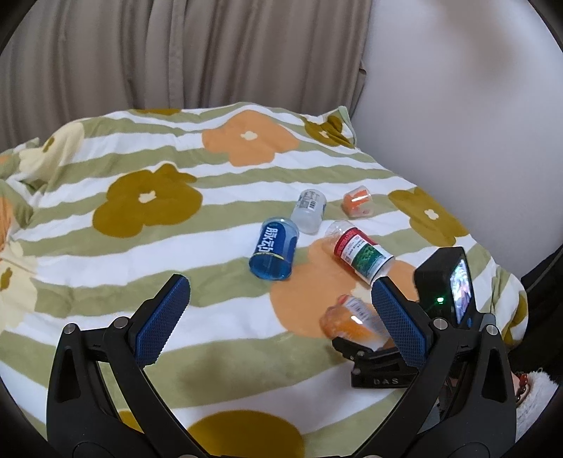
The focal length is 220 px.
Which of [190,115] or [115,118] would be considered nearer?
[115,118]

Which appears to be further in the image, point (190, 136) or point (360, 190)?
point (190, 136)

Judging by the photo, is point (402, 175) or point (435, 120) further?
point (402, 175)

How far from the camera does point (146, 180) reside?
471mm

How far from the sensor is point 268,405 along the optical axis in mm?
195

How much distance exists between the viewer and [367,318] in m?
0.23

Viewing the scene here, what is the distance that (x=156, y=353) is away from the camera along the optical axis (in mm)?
73

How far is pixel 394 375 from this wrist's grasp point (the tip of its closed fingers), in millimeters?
152

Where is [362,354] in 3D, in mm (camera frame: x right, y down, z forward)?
(90, 140, 196)

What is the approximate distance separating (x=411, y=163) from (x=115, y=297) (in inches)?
40.83

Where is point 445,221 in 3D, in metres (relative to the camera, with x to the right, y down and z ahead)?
(0.497, -0.018, 0.516)

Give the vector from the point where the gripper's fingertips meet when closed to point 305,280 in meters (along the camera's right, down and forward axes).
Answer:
(0.041, 0.053, 0.215)

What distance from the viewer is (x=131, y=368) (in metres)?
0.05

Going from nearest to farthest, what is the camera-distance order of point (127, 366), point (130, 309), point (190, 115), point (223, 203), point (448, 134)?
point (127, 366)
point (130, 309)
point (223, 203)
point (448, 134)
point (190, 115)

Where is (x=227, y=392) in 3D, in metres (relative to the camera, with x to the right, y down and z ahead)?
(-0.065, 0.199, 0.199)

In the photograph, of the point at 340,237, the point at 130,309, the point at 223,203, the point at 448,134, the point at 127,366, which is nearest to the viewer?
the point at 127,366

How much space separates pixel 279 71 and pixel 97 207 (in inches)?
35.11

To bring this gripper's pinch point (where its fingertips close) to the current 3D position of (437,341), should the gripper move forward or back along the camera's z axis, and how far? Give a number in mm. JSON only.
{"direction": "back", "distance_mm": 73}

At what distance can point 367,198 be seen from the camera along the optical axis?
479mm

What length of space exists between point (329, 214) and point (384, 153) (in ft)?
2.04

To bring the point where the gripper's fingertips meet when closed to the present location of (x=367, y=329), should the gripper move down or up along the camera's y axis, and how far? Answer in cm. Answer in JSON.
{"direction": "down", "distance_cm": 8.8}

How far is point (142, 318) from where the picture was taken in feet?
0.24

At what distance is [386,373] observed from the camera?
154 mm

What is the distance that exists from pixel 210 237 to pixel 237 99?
0.83 meters

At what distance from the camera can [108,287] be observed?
0.26 metres

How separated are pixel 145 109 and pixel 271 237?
0.77 meters

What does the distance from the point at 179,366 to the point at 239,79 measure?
3.515 feet
